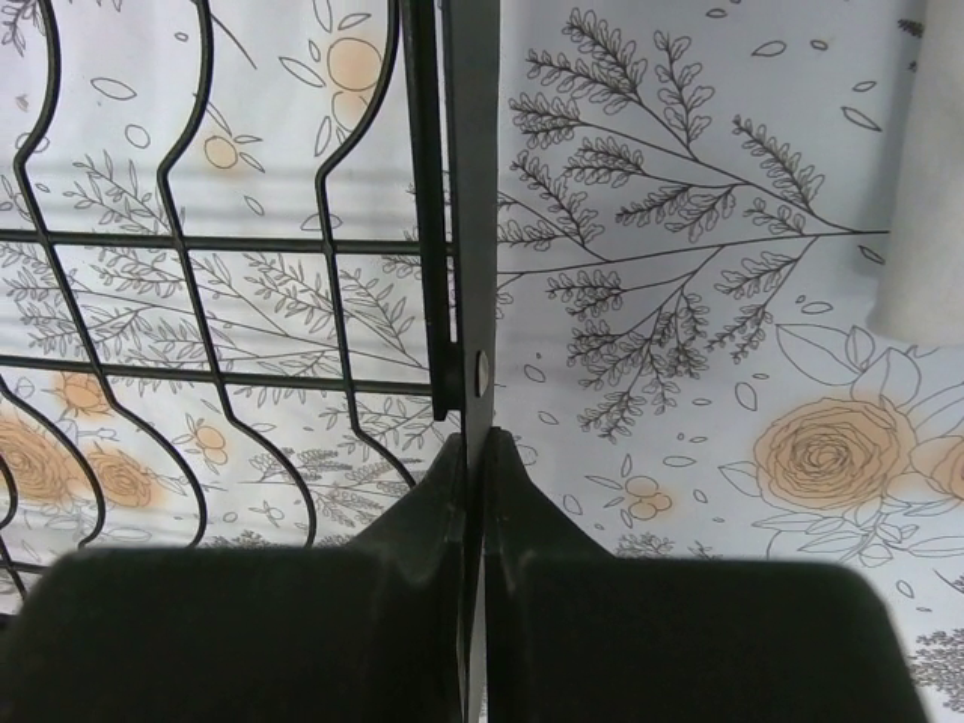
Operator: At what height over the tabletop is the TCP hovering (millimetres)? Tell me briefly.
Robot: The tips are 24 mm up.
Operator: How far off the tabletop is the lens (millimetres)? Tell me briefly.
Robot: It's 139 mm up.
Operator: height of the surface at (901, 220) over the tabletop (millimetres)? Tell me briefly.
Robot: It's 16 mm up.
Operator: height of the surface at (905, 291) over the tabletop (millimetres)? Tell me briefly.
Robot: It's 22 mm up.
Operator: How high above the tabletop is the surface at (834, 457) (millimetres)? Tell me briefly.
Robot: Its height is 0 mm.
